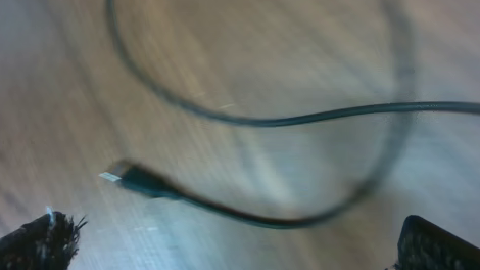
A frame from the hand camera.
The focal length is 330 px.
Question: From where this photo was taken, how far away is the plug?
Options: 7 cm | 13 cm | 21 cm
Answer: 21 cm

